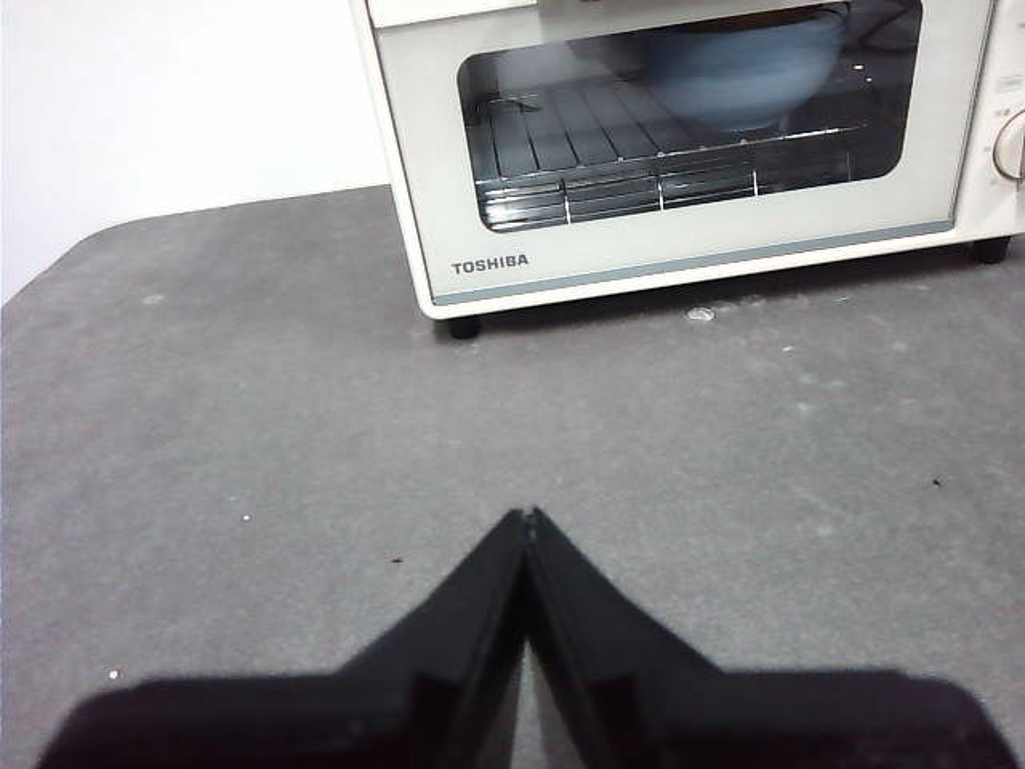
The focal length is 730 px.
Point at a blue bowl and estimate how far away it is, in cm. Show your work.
Pixel: (739, 79)
Edges: (652, 88), (836, 60)
Size in pixels = √((836 - 652)² + (88 - 60)²) = 186 px
Actual size ≈ 8.8 cm
Distance from the camera = focal length × actual size / size in pixels = 730 × 8.8 / 186 = 34.5 cm
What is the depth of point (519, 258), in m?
0.392
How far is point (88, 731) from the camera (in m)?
0.053
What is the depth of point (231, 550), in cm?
30.4
